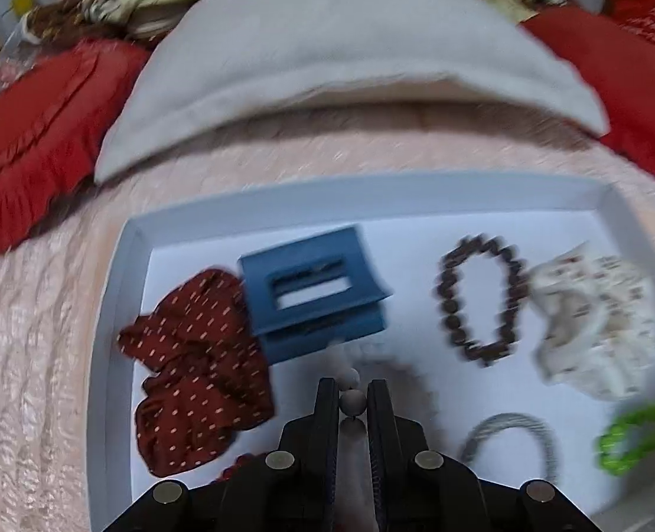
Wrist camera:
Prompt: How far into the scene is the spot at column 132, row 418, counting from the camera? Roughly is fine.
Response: 0.16 m.

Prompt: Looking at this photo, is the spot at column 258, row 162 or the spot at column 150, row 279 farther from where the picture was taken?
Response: The spot at column 258, row 162.

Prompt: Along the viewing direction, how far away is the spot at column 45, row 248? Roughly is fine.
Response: 0.23 m.

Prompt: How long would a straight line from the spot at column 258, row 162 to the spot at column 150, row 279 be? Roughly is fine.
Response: 0.12 m.

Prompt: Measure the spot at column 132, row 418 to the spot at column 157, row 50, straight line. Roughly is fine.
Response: 0.30 m.

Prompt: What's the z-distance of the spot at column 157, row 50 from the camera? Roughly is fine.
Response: 0.26 m.

